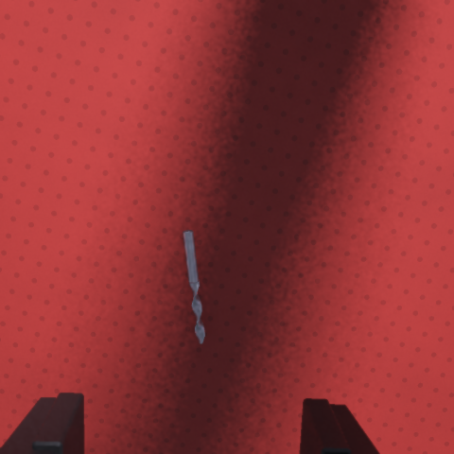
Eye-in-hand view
The end-effector-frame vertical offset from the gripper line to the surface at column 18, row 37 comes out to 11.1 cm up.
Seen from the wrist camera, the surface at column 18, row 37 is offset from the fingertips by 8.2 cm to the left.
The gap from the gripper tips to the drill bit at column 194, row 282 is around 14.8 cm.
Counting only the direction the gripper points, the surface at column 152, row 436 is ahead of the jaw tips by 15.3 cm.
